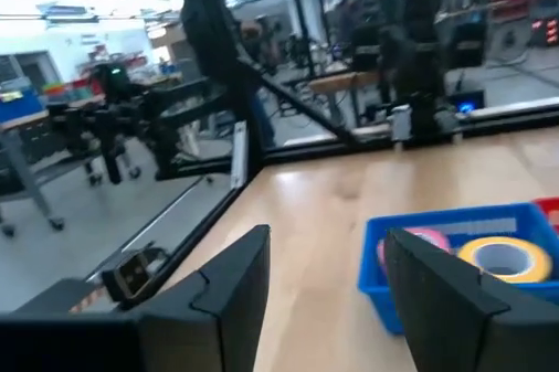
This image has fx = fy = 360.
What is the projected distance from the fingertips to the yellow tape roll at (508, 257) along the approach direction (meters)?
0.150
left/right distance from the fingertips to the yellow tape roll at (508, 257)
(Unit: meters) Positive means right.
0.159
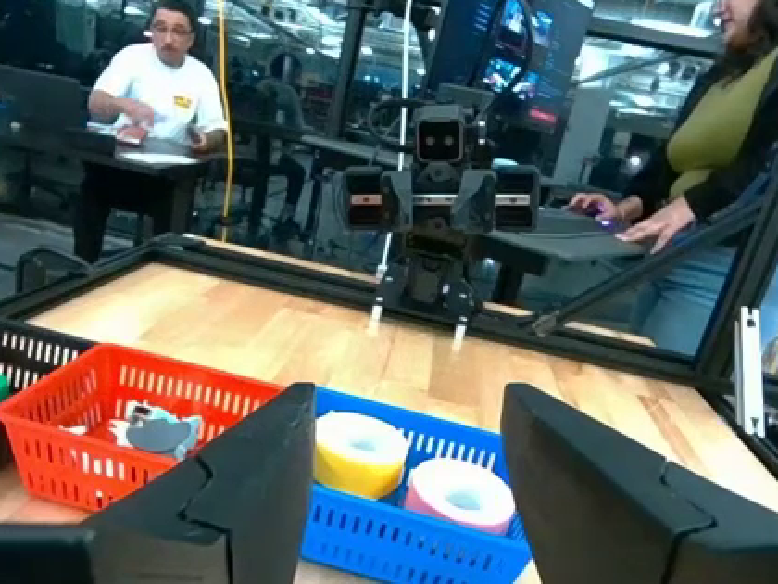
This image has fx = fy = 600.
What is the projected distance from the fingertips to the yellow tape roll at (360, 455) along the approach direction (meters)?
0.209
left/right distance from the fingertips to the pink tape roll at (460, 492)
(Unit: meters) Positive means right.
0.052
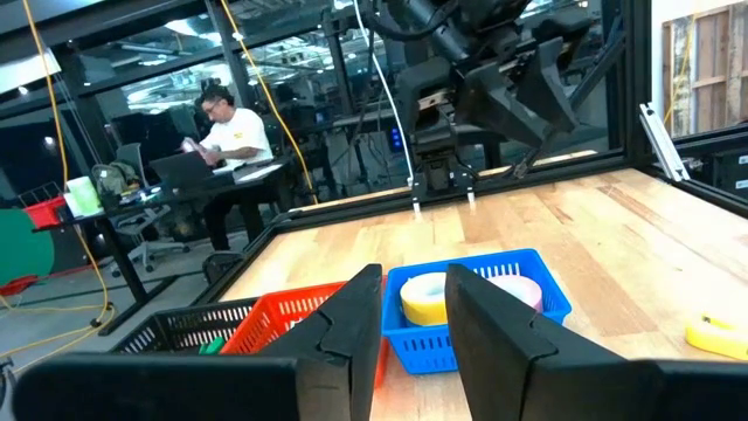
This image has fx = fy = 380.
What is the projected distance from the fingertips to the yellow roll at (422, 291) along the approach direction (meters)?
0.225
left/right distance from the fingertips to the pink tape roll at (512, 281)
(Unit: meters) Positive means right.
0.113
